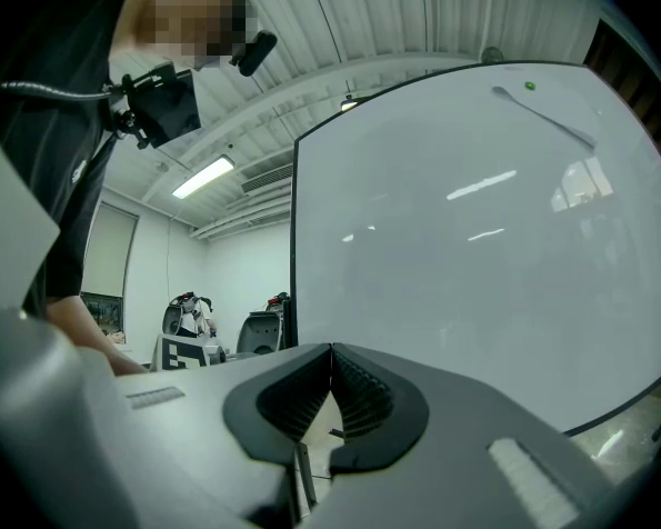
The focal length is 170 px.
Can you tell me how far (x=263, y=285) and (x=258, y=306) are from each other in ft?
1.278

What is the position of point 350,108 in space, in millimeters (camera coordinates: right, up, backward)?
(62, 493, -413)

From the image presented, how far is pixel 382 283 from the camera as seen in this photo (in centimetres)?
30.3

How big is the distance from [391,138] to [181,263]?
4.041 meters

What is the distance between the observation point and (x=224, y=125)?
3.664 ft

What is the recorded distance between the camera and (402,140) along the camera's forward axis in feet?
1.013

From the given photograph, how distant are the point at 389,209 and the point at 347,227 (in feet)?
0.319

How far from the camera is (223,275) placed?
3.085 m

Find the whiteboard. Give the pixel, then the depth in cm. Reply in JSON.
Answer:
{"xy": [474, 235], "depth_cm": 22.3}

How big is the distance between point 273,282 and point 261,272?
0.320m

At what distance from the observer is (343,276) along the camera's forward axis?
0.350m

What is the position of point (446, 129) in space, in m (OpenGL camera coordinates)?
(0.245, 0.288, -0.255)

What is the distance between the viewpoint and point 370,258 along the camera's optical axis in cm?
32.3

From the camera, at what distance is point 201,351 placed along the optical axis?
0.173 m

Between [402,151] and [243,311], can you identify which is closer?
[402,151]

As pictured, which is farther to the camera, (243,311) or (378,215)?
(243,311)

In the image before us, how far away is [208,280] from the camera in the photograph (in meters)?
3.220

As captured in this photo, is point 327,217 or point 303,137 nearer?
point 327,217
